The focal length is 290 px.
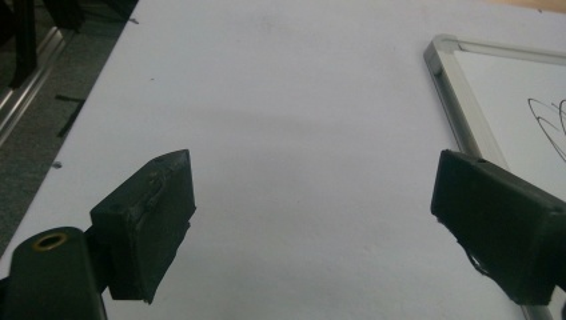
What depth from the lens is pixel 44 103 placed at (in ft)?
3.041

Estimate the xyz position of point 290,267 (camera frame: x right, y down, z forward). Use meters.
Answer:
(0.003, 0.050, 0.135)

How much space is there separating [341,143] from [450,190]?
96 mm

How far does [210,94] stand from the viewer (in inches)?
7.31

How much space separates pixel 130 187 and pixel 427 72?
236 millimetres

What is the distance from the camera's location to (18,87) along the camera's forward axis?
35.43 inches

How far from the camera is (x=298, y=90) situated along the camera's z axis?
20.0cm

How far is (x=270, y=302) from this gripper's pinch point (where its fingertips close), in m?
0.063

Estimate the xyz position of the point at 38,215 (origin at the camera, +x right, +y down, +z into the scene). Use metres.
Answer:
(-0.111, 0.025, 0.130)

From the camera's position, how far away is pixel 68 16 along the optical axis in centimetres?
107.7

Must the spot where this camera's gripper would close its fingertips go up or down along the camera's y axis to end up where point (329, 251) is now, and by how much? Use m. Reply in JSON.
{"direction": "down", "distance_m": 0.043}

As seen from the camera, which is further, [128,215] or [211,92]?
[211,92]

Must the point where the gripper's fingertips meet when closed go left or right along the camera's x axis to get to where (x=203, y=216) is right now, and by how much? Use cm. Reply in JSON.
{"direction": "left", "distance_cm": 4.9}

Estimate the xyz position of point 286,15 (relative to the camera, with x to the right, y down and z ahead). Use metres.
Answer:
(0.003, -0.124, 0.247)

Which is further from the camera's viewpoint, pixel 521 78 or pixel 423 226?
pixel 521 78

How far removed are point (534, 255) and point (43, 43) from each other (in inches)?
54.05

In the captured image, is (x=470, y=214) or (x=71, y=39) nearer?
(x=470, y=214)

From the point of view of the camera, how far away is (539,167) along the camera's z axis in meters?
0.183

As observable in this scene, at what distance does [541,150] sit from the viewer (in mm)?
192

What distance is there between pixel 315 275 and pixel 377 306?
0.031 metres

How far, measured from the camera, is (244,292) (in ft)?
0.415

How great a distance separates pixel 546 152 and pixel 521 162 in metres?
0.024

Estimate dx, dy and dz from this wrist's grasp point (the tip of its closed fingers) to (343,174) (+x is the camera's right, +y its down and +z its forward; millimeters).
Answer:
(25, 6, 57)

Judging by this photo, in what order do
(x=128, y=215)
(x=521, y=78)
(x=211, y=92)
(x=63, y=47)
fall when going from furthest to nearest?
(x=63, y=47)
(x=521, y=78)
(x=211, y=92)
(x=128, y=215)

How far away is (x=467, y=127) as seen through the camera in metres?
0.190

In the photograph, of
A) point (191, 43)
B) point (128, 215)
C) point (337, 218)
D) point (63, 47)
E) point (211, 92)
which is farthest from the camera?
point (63, 47)

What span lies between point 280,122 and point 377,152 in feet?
0.206
